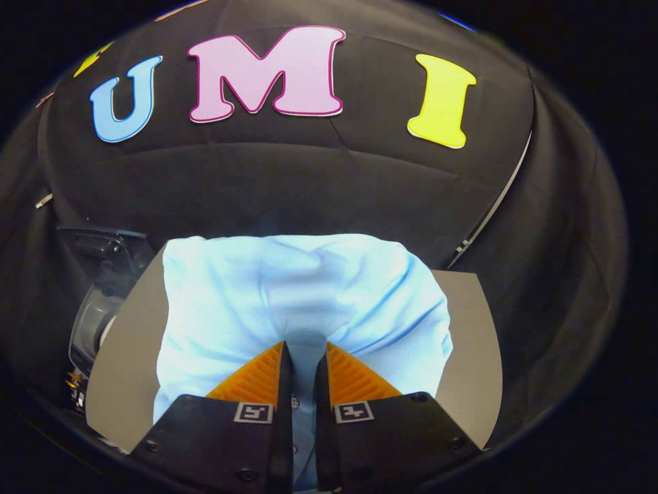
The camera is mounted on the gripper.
- Estimate the distance from the camera to the spot at column 415, row 153.
1. 45 centimeters
2. 23 centimeters
3. 32 centimeters
- 1.
- what depth is the grey bench seen at column 468, row 343 at
1. 16 centimeters
2. 35 centimeters
- 1.
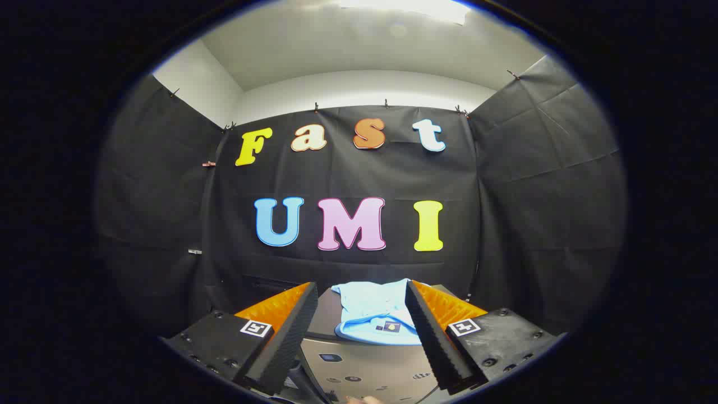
- Estimate the distance from the camera to the spot at column 296, row 134.
1. 107 centimeters
2. 224 centimeters
- 1.
- what depth is the white wall seen at column 359, row 90 at
1. 259 centimeters
2. 75 centimeters
3. 40 centimeters
4. 139 centimeters
- 4.
